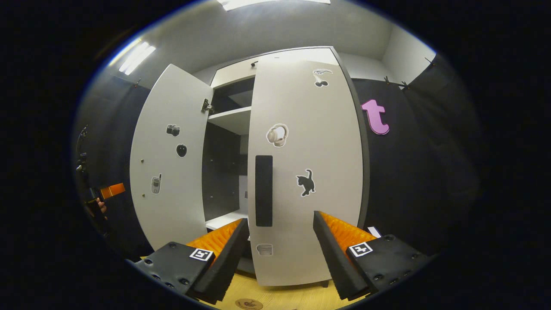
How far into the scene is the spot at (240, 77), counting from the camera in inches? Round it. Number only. 17
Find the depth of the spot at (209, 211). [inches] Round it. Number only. 19
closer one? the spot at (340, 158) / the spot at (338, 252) spot at (338, 252)
